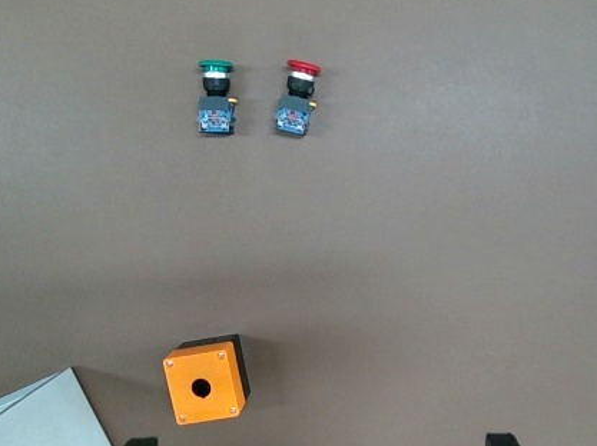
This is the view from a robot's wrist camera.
At what distance from the camera does the surface at (342,25) appear, in centimeters? A rough figure will do.
Answer: 63 cm.
Along the viewing direction, how far away is the surface at (466,159), in centimeters? A rough figure will do.
Answer: 63 cm.
How far off is the orange box located at (205,382) from whoever took this picture, in centimeters? A rough figure will do.
Answer: 63 cm.
